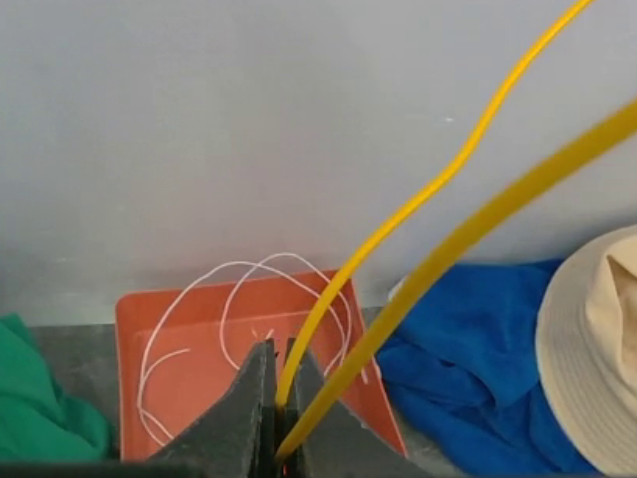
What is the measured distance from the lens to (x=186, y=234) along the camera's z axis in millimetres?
504

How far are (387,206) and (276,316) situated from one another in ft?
0.462

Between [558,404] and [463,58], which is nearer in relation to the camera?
[463,58]

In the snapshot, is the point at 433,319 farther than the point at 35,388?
Yes

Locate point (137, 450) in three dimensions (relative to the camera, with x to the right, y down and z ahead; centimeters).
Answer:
(-13.9, 16.3, 45.2)

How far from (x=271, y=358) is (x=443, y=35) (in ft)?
1.064

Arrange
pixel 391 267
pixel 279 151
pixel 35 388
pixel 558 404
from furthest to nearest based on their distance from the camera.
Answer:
pixel 391 267
pixel 558 404
pixel 279 151
pixel 35 388

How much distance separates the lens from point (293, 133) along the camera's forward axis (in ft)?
1.449

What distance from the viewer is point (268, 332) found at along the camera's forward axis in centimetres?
54.2

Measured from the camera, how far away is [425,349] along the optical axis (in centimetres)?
51.3

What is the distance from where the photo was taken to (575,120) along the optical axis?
1.555 feet

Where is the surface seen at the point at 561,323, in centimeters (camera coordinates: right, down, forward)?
(20.8, 7.3, 52.8)

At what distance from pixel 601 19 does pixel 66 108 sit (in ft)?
1.154

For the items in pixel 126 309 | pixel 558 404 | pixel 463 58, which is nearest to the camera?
pixel 463 58

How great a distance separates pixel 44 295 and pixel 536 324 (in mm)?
445

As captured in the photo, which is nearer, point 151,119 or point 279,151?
point 151,119

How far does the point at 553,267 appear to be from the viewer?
601 mm

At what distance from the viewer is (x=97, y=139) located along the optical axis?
0.418 metres

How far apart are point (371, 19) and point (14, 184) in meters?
0.275

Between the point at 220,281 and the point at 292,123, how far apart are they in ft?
0.572

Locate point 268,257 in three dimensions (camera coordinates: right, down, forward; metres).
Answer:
(-0.045, 0.017, 0.541)

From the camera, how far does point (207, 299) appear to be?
510 mm

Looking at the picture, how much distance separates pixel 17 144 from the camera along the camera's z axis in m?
0.410
